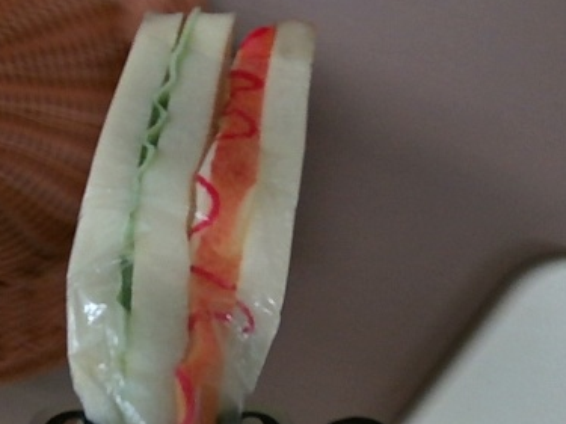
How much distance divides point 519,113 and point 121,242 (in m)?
0.223

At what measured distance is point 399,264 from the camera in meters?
0.316

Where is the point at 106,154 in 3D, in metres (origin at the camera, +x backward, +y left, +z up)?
(-0.139, 0.043, 0.014)

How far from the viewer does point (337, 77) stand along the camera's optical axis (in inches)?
11.01

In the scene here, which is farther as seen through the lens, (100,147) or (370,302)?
(370,302)

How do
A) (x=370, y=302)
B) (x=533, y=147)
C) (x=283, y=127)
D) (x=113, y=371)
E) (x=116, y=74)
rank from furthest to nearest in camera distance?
1. (x=370, y=302)
2. (x=533, y=147)
3. (x=116, y=74)
4. (x=283, y=127)
5. (x=113, y=371)

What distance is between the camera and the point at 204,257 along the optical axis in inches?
5.16

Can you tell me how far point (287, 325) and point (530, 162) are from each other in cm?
14.9

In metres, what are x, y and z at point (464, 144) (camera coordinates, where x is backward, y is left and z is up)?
(-0.294, -0.086, 0.033)

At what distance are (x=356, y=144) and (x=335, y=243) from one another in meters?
0.054

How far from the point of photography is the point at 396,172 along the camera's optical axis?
11.72 inches

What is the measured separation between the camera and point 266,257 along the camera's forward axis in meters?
0.135

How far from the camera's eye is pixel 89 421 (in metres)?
0.121

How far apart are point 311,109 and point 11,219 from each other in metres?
0.163

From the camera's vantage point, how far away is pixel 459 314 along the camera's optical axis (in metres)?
0.328

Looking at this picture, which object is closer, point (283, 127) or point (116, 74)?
point (283, 127)

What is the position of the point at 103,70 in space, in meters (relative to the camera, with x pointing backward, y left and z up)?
(-0.265, 0.084, 0.067)

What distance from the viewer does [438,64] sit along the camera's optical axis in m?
0.279

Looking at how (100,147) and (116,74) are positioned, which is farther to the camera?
(116,74)

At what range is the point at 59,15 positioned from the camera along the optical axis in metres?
0.255

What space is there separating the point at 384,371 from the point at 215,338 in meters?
0.235

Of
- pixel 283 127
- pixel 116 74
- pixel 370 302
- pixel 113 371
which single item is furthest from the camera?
pixel 370 302

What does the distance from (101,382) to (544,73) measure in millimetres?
247
